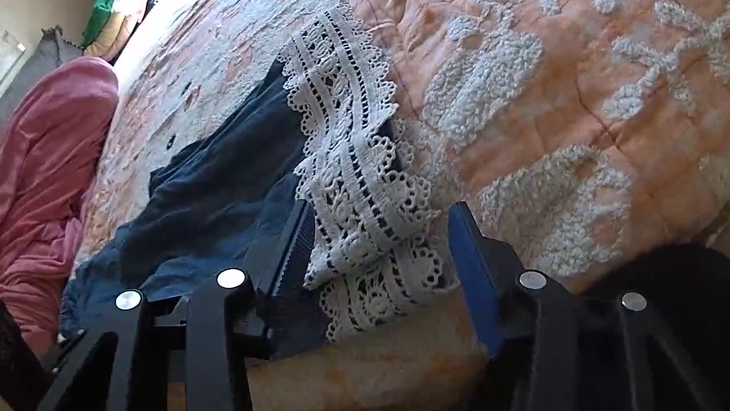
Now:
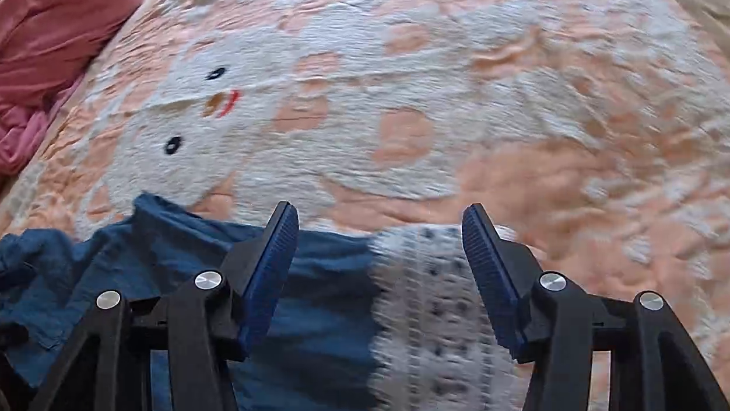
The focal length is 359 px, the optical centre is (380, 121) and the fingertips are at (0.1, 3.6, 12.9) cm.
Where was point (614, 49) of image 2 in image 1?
out of view
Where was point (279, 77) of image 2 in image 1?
[223, 57]
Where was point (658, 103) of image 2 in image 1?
out of view
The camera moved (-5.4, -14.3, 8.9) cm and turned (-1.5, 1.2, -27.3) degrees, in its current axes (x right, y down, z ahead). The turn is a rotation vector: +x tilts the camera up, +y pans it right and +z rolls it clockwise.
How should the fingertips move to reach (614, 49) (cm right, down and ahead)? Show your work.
In image 1: out of view, so can't triangulate
Depth by eye ≈ 25.0 cm
Right of the camera ≈ 19.7 cm
Down from the camera ≈ -6.0 cm
Offset = (right, down, depth) − fingertips = (19.7, -6.0, 25.0) − (0.1, 3.6, 12.9) = (19.6, -9.6, 12.1) cm
If I closed now, would that point be between the fingertips? no
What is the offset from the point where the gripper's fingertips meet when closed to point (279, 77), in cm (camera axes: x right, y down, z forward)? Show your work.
In image 1: (223, 57)
Lens distortion: too large to triangulate
Depth by eye ≈ 35.2 cm
Right of the camera ≈ -10.2 cm
Down from the camera ≈ -4.5 cm
Offset = (right, down, depth) − fingertips = (-10.2, -4.5, 35.2) − (0.1, 3.6, 12.9) = (-10.3, -8.1, 22.3) cm
If I closed now, would that point be between the fingertips? no
